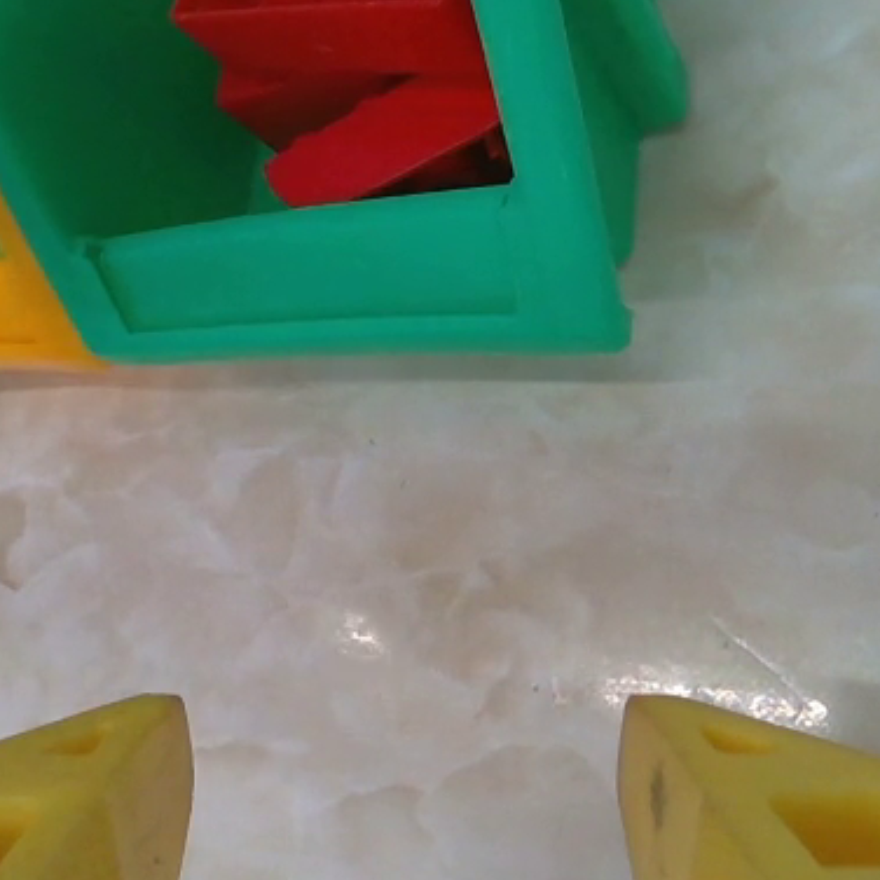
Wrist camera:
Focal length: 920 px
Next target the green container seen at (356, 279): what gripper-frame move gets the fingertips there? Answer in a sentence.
It's 8 millimeters left, 20 millimeters up and 85 millimeters forward.
